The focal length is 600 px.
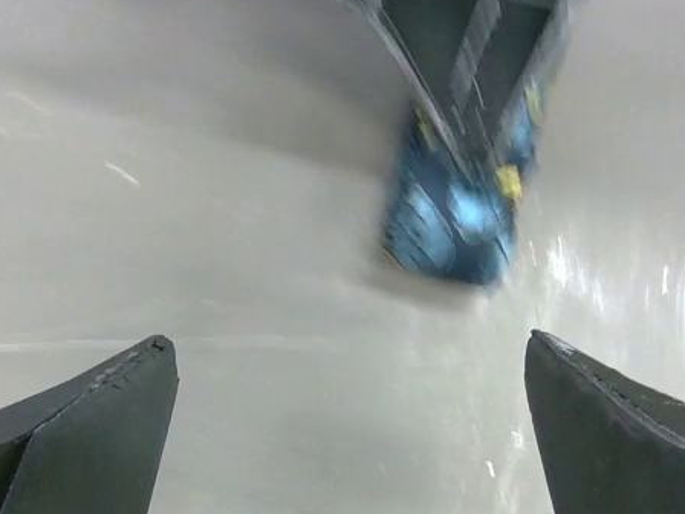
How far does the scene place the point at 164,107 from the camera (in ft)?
0.88

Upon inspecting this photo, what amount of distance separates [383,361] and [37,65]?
0.20 metres

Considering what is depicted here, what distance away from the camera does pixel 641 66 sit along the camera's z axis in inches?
10.93

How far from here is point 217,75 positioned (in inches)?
10.69

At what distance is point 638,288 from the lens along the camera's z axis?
0.838ft

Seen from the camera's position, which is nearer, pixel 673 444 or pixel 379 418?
pixel 673 444

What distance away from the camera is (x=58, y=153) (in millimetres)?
262

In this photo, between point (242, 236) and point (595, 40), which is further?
point (595, 40)

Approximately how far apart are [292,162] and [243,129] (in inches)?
1.06

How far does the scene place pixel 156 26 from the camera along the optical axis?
27.6 cm

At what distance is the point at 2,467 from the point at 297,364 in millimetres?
172

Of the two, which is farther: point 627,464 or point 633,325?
point 633,325

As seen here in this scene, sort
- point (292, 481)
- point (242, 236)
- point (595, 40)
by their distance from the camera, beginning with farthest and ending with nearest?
point (595, 40) > point (242, 236) > point (292, 481)

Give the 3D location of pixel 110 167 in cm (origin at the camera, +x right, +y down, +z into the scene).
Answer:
(-10.1, -3.9, 26.1)

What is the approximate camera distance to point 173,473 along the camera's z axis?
0.24m

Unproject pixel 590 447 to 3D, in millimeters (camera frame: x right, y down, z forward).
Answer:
(45, 34, 106)

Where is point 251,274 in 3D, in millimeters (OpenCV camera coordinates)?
(-38, 7, 253)

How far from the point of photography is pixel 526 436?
24.1cm

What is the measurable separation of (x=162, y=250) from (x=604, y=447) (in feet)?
0.65

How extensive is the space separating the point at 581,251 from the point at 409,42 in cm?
12.1

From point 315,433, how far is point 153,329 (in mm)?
79

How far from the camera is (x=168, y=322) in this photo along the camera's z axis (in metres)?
0.25

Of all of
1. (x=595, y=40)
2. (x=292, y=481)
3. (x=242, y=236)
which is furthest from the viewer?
(x=595, y=40)
